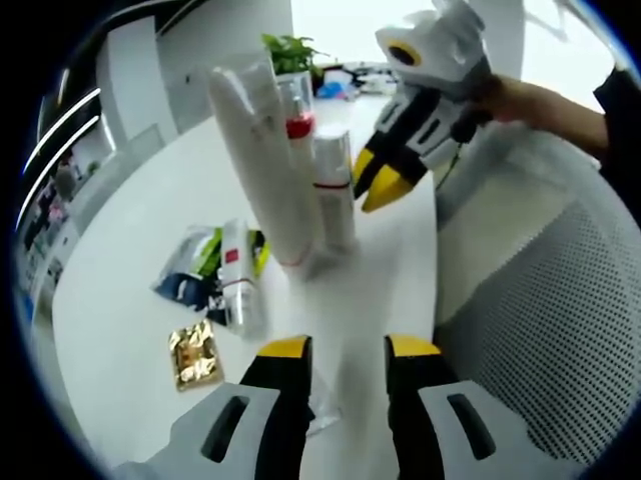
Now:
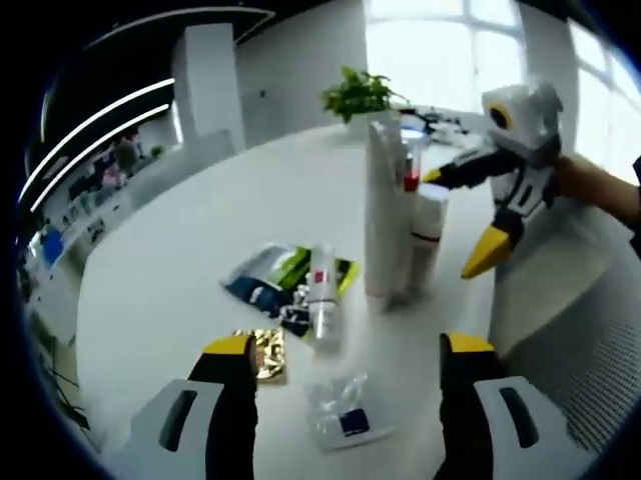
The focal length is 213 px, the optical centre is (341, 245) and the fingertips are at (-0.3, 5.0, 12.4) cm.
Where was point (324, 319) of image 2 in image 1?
[242, 301]
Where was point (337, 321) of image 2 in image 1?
[254, 301]
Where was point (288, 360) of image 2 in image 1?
[220, 353]
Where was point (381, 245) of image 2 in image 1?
[267, 205]
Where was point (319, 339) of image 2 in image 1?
[242, 325]
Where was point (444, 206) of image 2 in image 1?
[345, 146]
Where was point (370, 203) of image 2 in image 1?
[237, 160]
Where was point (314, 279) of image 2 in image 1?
[226, 259]
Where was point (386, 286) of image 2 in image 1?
[296, 250]
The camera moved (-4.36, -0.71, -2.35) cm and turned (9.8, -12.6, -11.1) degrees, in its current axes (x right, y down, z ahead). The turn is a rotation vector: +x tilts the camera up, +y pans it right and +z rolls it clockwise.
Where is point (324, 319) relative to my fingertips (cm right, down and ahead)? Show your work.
Match in image 1: (242, 301)
Lens distortion: too large to triangulate
Depth by eye: about 18.8 cm
Right of the camera: about -1.5 cm
Down from the camera: about 6.8 cm
From the fingertips = (right, down, depth) - fingertips = (-1.5, 6.8, 18.8) - (-0.3, 5.0, 12.4) = (-1.2, 1.8, 6.4) cm
Is that point where the fingertips would close? no
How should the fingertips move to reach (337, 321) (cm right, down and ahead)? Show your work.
Match in image 1: (254, 301)
Lens distortion: too large to triangulate
Depth by eye: about 19.6 cm
Right of the camera: about -0.4 cm
Down from the camera: about 7.3 cm
From the fingertips = (right, down, depth) - fingertips = (-0.4, 7.3, 19.6) - (-0.3, 5.0, 12.4) = (-0.1, 2.3, 7.2) cm
Is that point where the fingertips would close? no
